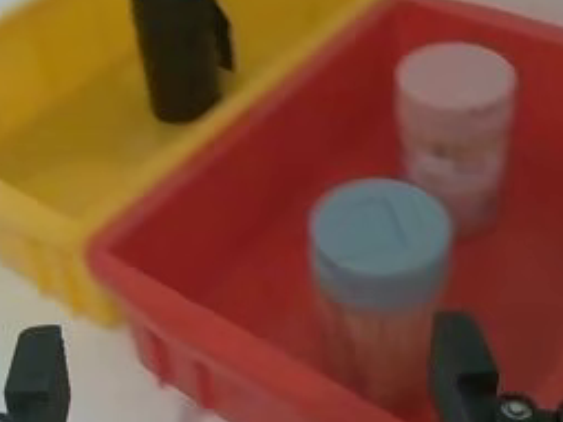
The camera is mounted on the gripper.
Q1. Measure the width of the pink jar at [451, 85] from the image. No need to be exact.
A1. 4 centimeters

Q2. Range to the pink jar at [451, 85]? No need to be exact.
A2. 37 centimeters

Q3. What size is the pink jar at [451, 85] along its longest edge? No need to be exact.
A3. 8 centimeters

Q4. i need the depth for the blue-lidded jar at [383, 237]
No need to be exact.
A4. 30 centimeters

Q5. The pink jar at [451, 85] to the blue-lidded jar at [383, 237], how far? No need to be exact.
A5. 10 centimeters

